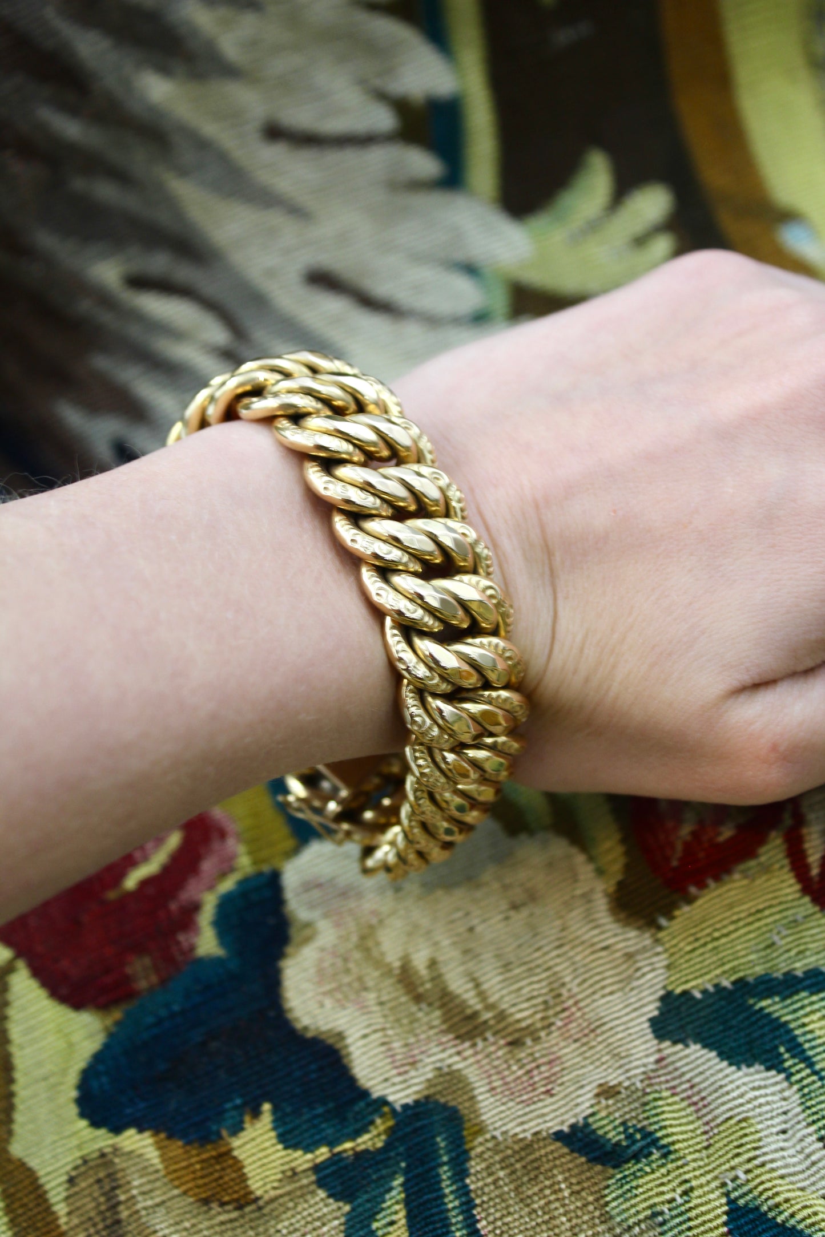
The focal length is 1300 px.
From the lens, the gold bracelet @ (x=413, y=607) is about 15.7 centimetres away.
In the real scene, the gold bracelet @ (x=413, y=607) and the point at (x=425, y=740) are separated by 1.7 centimetres, point to point.
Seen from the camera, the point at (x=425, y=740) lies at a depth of 16.2 centimetres.
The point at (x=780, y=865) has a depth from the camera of 17.4 centimetres.
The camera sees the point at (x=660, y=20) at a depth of 22.2 centimetres.
